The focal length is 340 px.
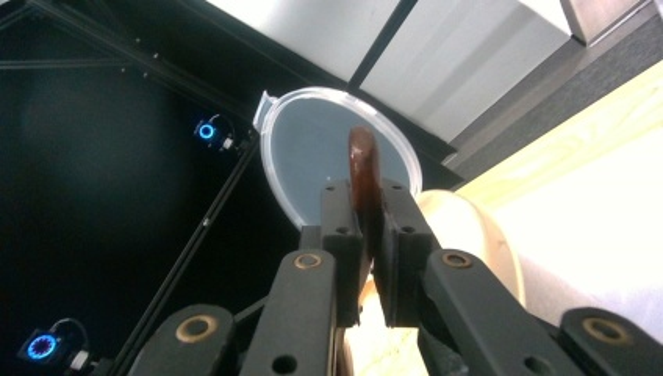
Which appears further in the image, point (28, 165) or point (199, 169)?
point (199, 169)

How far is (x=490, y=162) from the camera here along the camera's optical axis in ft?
5.506

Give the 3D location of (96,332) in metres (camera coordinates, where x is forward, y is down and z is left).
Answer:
(0.964, 0.413, 0.670)

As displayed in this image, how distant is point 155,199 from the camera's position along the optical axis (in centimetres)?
119.9

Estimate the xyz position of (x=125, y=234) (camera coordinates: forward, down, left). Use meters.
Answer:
(1.105, 0.149, 0.669)

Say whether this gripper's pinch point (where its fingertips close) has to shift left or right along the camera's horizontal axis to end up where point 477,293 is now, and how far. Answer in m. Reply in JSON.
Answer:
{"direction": "right", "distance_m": 0.018}

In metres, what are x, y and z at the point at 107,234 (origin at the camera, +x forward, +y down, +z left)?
(1.081, 0.146, 0.715)

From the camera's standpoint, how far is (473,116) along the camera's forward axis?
1849 mm

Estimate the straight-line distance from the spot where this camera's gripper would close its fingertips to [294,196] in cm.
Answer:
20.8

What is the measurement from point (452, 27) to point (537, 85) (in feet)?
1.666

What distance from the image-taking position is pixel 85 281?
3.286 feet

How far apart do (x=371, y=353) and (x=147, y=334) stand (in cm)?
102.2

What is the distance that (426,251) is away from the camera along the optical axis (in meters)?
0.078

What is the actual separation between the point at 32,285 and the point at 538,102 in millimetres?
2016

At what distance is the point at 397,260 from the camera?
0.078 metres

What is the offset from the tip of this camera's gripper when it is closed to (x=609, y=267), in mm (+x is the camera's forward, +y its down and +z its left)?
(139, 50, -199)

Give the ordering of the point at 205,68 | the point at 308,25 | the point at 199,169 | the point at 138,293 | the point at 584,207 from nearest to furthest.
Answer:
the point at 584,207, the point at 138,293, the point at 199,169, the point at 205,68, the point at 308,25

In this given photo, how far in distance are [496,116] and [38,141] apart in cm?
197.8

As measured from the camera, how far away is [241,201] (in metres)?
1.344

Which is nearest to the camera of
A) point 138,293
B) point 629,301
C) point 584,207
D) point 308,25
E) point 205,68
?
point 629,301

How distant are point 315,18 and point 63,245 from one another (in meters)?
1.378

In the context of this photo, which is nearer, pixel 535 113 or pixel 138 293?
pixel 138 293

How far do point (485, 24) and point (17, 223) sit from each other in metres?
1.863

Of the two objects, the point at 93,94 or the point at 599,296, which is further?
the point at 93,94

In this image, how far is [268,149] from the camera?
29.4 centimetres

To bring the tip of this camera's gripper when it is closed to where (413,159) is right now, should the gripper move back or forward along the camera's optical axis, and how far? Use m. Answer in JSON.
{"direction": "forward", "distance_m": 0.092}

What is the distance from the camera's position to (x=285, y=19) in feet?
5.453
